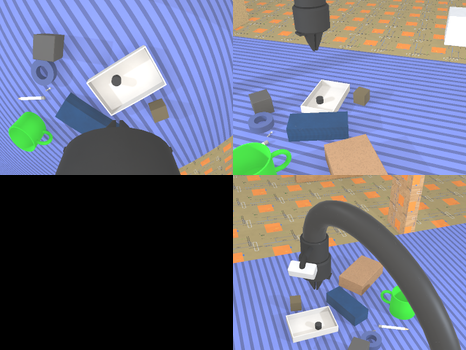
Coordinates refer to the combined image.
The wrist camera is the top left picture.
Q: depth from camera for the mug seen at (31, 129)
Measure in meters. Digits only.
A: 0.310
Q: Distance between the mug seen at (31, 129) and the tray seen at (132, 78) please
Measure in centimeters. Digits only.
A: 28.1
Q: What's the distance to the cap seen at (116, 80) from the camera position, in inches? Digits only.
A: 11.4
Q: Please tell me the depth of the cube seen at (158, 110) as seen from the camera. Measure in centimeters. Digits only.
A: 29.7
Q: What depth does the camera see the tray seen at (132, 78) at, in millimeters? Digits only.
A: 304
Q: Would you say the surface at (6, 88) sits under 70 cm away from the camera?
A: Yes.
